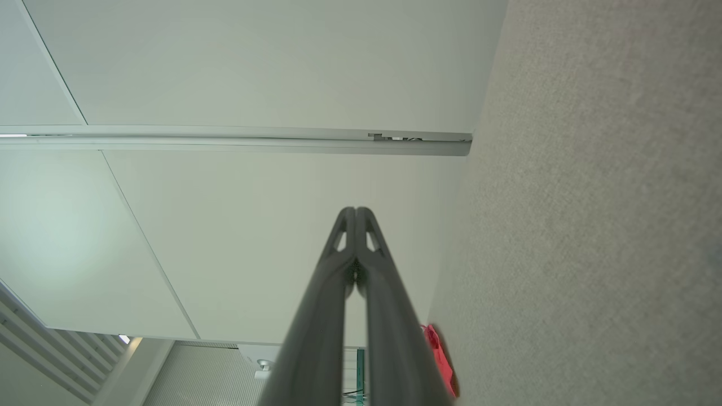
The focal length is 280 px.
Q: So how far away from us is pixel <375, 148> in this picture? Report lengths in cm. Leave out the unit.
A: 72.3
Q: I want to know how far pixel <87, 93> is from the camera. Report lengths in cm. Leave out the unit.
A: 65.5
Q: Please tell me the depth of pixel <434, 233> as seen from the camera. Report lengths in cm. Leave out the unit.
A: 88.4
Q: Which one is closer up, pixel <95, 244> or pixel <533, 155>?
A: pixel <533, 155>
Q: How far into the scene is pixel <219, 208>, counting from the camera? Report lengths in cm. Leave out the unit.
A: 84.6
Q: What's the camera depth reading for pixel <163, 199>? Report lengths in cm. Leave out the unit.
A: 83.2
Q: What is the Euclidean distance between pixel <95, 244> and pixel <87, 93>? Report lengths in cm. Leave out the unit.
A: 56.9
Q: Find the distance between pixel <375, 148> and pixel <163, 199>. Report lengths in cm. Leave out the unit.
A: 66.2
